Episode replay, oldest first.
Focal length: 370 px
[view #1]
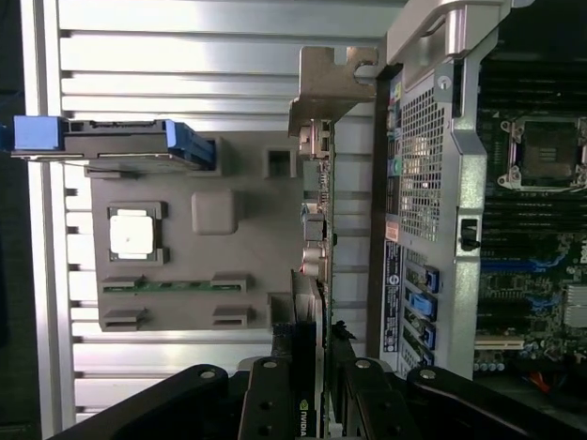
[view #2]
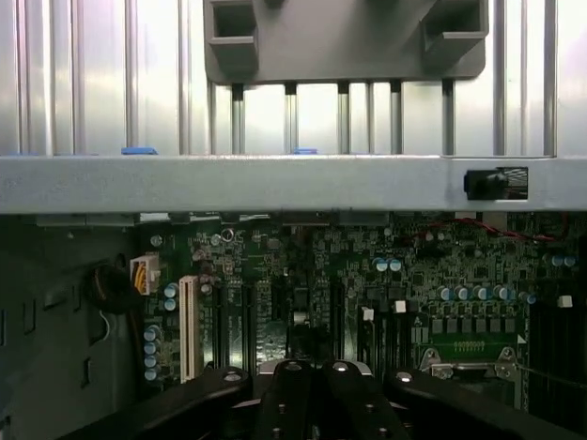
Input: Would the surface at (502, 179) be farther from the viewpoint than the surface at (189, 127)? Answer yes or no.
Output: No
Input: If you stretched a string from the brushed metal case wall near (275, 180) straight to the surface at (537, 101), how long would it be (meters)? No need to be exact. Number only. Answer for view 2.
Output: 0.27
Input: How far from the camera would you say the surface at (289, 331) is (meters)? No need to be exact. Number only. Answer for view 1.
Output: 0.14
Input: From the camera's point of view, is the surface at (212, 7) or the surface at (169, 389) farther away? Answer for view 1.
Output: surface at (212, 7)
